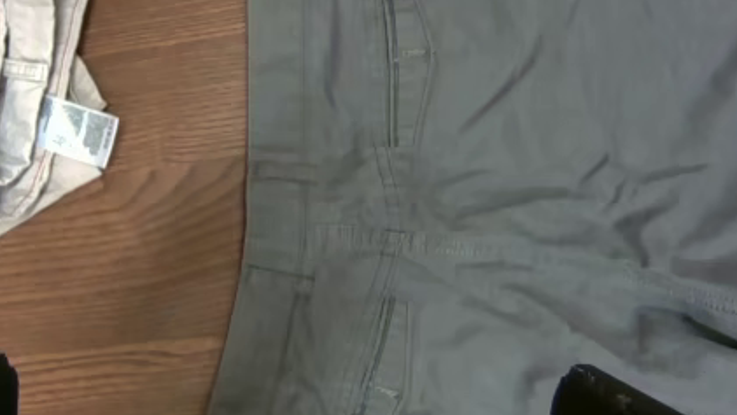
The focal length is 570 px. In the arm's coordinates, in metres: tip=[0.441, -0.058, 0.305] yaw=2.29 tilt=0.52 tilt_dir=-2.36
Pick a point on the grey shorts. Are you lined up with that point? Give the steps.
Grey shorts: at (550, 42)
Going straight down, the gripper lands at: (302, 260)
Gap right in the picture: about 0.176 m
Gap up in the picture: about 0.157 m
Picture right, in the arm's axes = (cos(yaw), sin(yaw)) = (cos(2.29), sin(2.29)) = (-0.659, 0.752)
Picture up, in the arm's axes = (-sin(yaw), cos(yaw)) = (-0.752, -0.659)
Move = gap right * picture right + gap up * picture up = 0.176 * (-0.659, 0.752) + 0.157 * (-0.752, -0.659) = (-0.234, 0.029) m
Target = tip + move = (0.441, -0.058) + (-0.234, 0.029) = (0.207, -0.029) m
Distance to move = sqrt((-0.234)^2 + 0.029^2) = 0.236 m
Lined up (within 0.02 m)? 0.236 >= 0.02, so no
